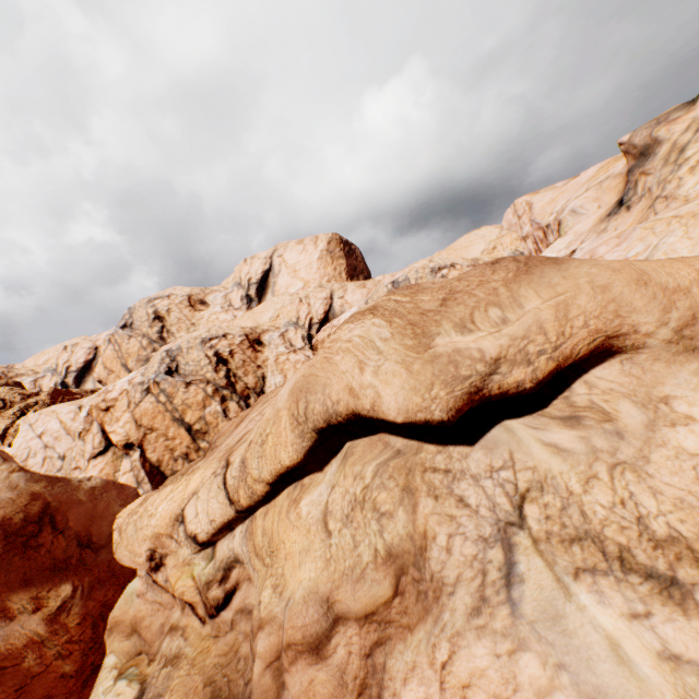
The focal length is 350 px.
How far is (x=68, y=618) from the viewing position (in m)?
16.1

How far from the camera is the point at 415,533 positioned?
7547 millimetres

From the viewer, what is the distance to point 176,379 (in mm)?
39406

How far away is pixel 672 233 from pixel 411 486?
1587 centimetres

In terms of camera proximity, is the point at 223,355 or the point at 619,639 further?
the point at 223,355

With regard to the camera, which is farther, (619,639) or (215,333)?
(215,333)

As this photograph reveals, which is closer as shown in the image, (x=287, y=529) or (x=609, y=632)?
(x=609, y=632)

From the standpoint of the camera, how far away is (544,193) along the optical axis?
42469mm

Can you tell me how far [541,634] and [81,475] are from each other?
161 ft

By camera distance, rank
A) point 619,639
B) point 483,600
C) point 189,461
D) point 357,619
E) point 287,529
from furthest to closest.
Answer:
point 189,461
point 287,529
point 357,619
point 483,600
point 619,639

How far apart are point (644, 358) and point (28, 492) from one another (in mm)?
24970

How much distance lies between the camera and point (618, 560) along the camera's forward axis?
5.50 metres

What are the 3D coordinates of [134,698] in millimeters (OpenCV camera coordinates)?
(-7047, 11459, 11477)

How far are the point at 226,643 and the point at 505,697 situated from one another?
9.34 metres

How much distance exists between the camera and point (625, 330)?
23.4 ft

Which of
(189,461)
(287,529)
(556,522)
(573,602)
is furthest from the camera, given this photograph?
(189,461)

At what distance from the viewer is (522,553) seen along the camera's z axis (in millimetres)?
6293

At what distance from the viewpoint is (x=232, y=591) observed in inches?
426

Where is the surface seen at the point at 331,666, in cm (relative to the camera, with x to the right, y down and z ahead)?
(-40, 703, 775)

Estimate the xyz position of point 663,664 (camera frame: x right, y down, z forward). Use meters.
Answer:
(3.96, 3.97, 4.41)

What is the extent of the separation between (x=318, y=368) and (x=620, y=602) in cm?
722

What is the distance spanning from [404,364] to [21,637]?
67.3 ft

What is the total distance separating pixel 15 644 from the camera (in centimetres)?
1468
